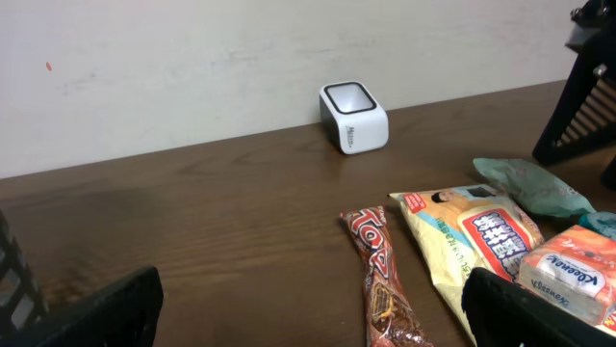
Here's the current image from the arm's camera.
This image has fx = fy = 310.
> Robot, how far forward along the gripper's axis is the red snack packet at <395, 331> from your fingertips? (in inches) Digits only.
3.4
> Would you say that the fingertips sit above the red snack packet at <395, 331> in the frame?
yes
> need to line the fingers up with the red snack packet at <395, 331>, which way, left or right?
right
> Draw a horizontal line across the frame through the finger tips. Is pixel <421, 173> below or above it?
above
